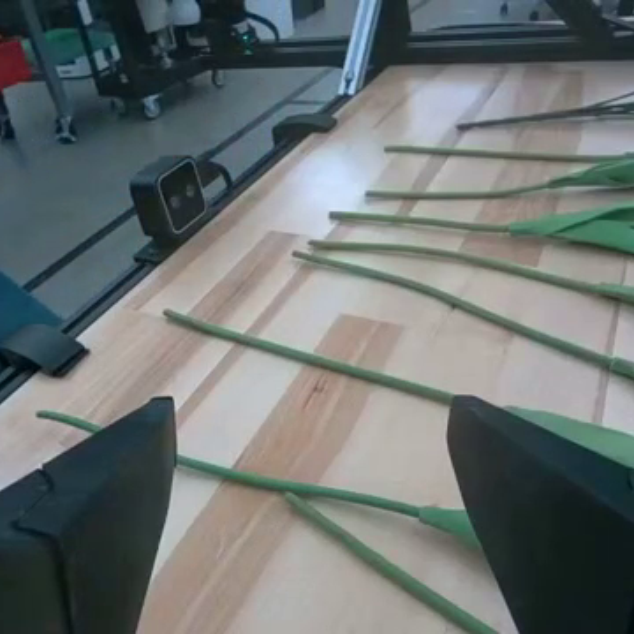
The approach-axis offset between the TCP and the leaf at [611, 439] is 9.1 centimetres.
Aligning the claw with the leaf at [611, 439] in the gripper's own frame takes 12.4 centimetres to the right and 6.3 centimetres down.
